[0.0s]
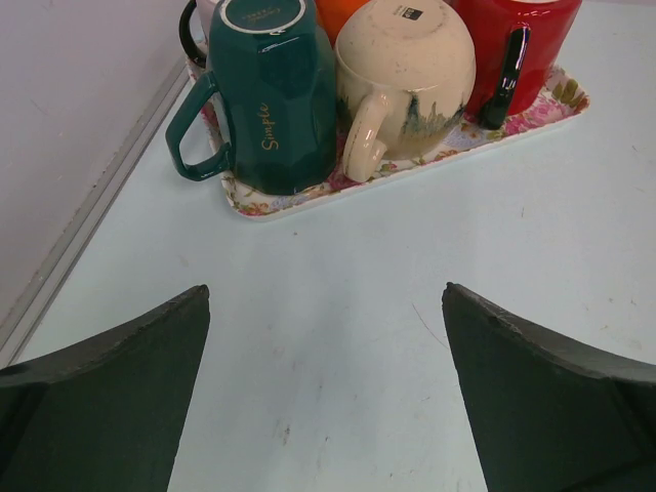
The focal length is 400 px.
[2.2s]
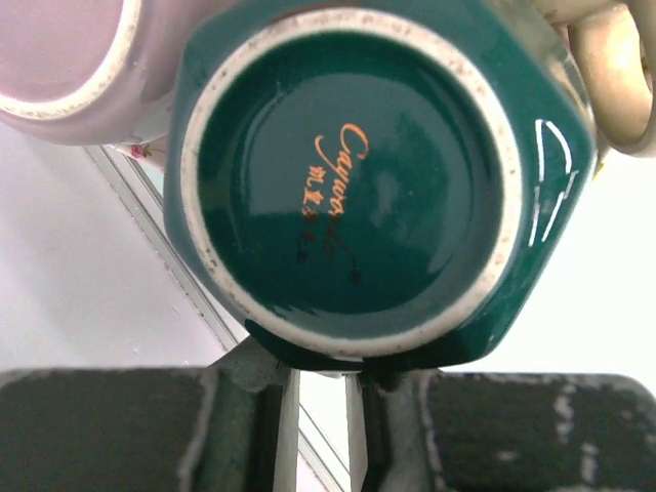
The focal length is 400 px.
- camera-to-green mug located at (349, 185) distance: 0.06m.
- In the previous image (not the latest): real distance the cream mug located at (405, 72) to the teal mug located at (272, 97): 0.08m.
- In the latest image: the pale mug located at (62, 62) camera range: 0.09m.
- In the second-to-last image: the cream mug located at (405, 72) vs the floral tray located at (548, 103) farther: The floral tray.
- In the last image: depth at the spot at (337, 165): 0.06m.
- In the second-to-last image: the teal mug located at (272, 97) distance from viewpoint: 0.23m.
